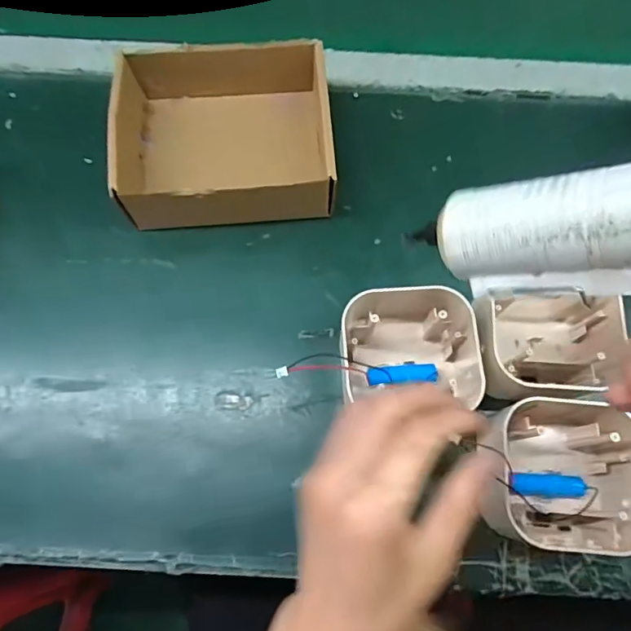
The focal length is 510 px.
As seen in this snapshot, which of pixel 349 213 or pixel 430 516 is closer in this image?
pixel 430 516

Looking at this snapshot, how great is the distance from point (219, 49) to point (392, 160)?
0.557 feet

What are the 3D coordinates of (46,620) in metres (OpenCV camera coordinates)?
(-0.415, 0.471, 0.779)

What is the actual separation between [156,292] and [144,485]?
147 mm

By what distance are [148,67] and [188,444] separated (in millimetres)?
306

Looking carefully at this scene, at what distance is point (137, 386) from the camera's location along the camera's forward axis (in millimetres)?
377

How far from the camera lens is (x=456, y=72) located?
0.461 metres

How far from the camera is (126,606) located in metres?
1.165

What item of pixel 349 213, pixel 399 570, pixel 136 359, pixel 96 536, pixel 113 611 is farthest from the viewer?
pixel 113 611

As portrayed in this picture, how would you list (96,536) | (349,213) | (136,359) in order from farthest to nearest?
(349,213), (136,359), (96,536)

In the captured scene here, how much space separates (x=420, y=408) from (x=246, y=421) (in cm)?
17.3

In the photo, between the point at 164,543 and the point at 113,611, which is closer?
the point at 164,543

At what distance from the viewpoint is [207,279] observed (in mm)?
407

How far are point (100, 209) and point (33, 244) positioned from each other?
0.059 meters

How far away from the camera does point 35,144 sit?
1.441 feet

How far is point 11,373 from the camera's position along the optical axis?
14.87 inches

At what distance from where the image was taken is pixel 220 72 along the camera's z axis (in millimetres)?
423

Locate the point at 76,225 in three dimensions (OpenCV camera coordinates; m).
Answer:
(-0.196, -0.074, 0.413)

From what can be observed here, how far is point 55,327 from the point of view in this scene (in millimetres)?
388

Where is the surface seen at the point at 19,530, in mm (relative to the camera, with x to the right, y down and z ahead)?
(-199, 145, 340)

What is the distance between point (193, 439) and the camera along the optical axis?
365 millimetres

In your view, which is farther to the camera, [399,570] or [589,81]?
[589,81]

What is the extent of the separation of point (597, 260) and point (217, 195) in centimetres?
26.4
